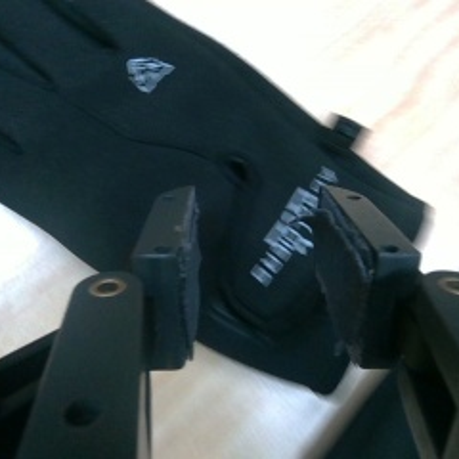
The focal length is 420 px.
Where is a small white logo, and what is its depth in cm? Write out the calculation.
Position in the image: (150, 69)
Edges: (136, 58), (159, 81)
Size in pixels = sqrt((159 - 136)^2 + (81 - 58)^2) = 33 px
Actual size ≈ 1.3 cm
Distance = focal length * actual size / size in pixels = 420 * 1.3 / 33 = 16.5 cm
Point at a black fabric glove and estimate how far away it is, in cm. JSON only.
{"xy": [73, 140], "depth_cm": 15.2}
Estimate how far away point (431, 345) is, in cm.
6.7
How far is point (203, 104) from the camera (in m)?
0.16
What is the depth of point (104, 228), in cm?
14.8
